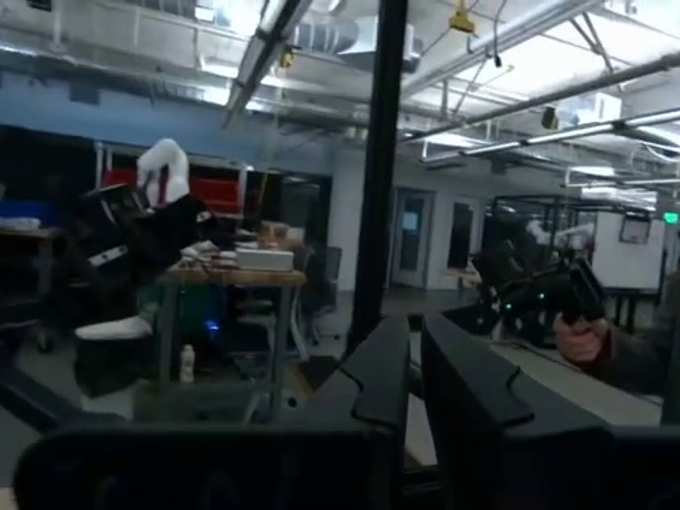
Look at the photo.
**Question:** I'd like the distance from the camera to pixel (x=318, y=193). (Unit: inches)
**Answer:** About 207.7in.

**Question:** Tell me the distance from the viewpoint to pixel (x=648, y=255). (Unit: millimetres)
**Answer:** About 5087mm.

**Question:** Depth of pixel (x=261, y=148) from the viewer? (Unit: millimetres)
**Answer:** About 5240mm.

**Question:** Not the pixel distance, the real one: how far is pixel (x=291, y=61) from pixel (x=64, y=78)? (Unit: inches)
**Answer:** About 89.4in.

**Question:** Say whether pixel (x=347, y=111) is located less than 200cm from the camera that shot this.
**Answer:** No.

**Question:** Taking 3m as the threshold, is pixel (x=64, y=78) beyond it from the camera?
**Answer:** Yes.

